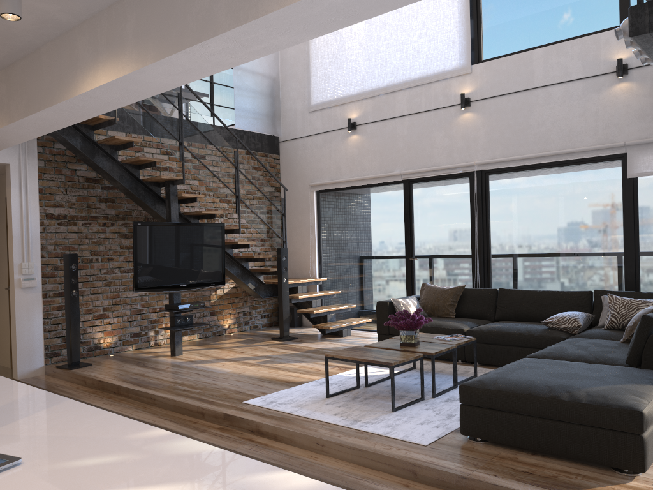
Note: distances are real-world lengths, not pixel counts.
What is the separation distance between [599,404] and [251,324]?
603 cm

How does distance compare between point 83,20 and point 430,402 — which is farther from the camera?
point 430,402

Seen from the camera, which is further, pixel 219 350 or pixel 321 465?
pixel 219 350

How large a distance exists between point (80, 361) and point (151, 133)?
265 centimetres

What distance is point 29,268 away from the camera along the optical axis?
6.00 m

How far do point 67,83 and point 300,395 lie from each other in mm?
2828

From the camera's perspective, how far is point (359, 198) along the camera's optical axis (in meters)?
7.95

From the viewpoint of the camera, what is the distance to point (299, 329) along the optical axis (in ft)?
27.2

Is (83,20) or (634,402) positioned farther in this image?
(83,20)

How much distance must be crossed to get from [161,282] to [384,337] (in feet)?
8.23

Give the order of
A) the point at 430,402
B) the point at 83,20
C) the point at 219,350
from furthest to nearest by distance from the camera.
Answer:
1. the point at 219,350
2. the point at 430,402
3. the point at 83,20

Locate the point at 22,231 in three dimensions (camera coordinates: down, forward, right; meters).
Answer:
(-0.23, 5.97, -3.22)

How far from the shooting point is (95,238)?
6581mm

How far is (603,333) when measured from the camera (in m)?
4.85

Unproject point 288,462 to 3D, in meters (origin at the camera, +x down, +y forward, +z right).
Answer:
(1.25, 3.39, -0.23)

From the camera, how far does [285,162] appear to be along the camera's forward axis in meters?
8.80

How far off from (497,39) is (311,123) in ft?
9.62

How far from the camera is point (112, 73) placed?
338 centimetres

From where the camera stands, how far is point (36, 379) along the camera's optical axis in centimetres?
592

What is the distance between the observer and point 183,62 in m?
3.09

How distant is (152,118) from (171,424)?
337 cm

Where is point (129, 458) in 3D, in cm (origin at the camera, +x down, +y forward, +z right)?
(48, 131, -46)

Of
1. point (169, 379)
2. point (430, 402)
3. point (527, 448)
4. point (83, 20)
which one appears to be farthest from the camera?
point (169, 379)
